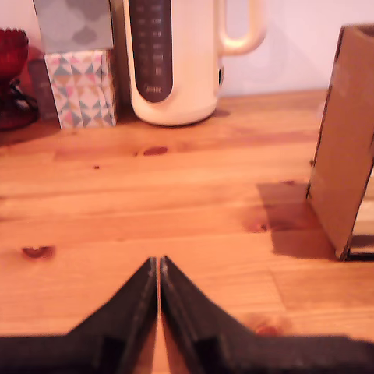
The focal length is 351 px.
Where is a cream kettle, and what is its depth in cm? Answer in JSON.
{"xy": [176, 58], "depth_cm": 50.0}
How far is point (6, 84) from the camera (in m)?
0.606
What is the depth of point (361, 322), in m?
0.251
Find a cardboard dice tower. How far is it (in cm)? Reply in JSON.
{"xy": [351, 143], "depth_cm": 27.1}
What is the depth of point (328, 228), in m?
0.325
